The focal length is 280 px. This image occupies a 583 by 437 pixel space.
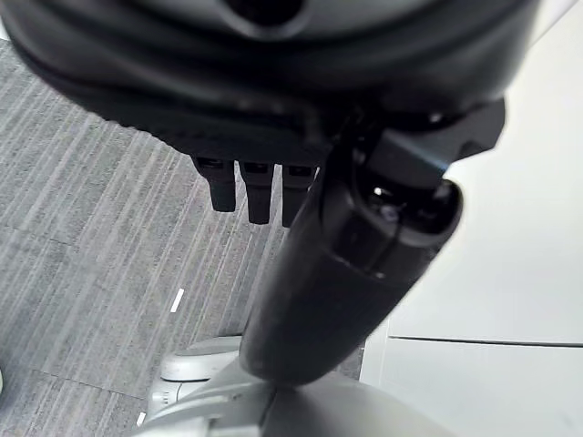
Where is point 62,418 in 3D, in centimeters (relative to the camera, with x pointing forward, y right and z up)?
(48.1, -42.9, -33.5)

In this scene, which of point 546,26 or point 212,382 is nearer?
point 212,382

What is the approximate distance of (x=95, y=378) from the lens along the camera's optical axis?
0.51 meters

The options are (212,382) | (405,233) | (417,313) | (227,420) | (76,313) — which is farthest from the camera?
(76,313)

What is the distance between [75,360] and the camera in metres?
0.52

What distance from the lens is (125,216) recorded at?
620 millimetres

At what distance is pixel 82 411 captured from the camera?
49.1cm

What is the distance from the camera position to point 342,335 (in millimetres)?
71

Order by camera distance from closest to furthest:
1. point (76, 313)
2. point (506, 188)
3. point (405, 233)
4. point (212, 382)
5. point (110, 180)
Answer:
1. point (405, 233)
2. point (212, 382)
3. point (506, 188)
4. point (76, 313)
5. point (110, 180)

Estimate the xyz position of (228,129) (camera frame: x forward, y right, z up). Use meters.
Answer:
(0.060, -0.016, 0.022)

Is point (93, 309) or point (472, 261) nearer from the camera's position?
point (472, 261)

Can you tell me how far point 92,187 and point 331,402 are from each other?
731 mm

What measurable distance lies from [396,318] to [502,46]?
0.56 meters

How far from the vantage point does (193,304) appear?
0.59 meters

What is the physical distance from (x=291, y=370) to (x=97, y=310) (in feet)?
2.08

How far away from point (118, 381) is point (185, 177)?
44.5 centimetres

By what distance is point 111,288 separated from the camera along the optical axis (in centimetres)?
57.3

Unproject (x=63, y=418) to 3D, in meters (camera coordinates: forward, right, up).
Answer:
(0.481, -0.427, -0.335)

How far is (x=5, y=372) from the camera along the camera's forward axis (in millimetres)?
484

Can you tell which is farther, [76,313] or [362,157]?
[76,313]

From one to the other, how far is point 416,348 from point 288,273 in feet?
1.52

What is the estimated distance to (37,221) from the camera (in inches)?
22.88

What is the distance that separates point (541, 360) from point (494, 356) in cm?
5.7
